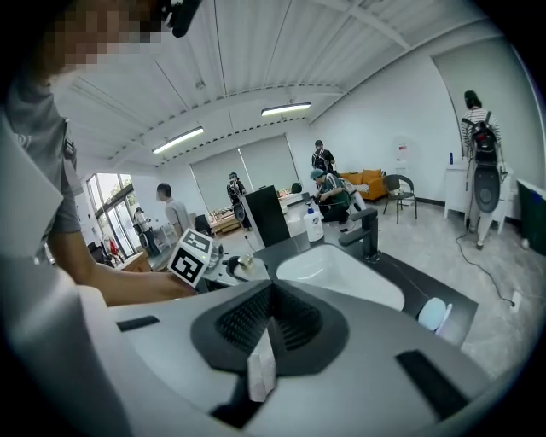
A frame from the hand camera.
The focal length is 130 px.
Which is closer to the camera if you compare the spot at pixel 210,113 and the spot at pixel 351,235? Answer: The spot at pixel 351,235
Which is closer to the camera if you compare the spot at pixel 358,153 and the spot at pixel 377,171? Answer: The spot at pixel 377,171
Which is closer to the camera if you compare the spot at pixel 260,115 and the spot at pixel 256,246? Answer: The spot at pixel 256,246
